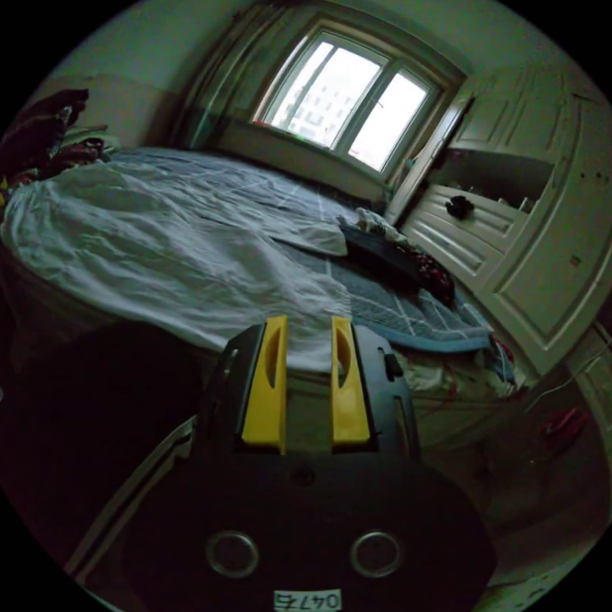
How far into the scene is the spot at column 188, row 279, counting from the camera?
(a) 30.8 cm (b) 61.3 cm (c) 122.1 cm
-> (a)
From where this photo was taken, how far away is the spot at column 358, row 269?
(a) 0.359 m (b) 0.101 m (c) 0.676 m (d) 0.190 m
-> (c)
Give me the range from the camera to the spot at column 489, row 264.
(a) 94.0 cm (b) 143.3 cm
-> (a)
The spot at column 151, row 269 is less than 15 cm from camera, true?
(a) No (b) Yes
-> (a)
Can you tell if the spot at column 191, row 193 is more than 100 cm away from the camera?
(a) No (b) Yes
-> (a)
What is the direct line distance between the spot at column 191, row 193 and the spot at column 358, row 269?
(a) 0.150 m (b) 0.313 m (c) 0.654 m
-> (c)
